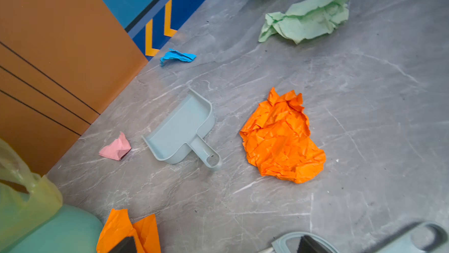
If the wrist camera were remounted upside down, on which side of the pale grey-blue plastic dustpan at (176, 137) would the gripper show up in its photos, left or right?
left
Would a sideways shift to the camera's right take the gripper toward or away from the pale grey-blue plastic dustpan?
away from
